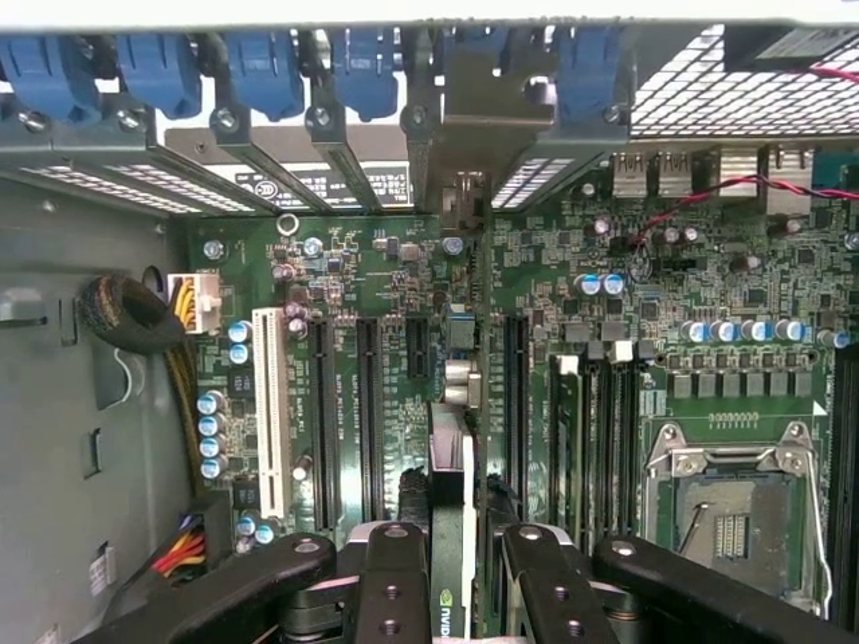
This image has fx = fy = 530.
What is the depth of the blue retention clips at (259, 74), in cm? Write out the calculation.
Real span ≈ 1.2 cm
Endpoints: (234, 81), (295, 66)
Span in the image = √((295 − 234)² + (81 − 66)²) = 63 px
Distance from the camera = focal length × real span ÷ span in the image = 530 × 1.2 ÷ 63 = 10.1 cm
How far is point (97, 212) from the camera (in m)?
0.169
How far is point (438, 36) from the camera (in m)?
0.101
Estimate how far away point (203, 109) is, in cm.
10.9
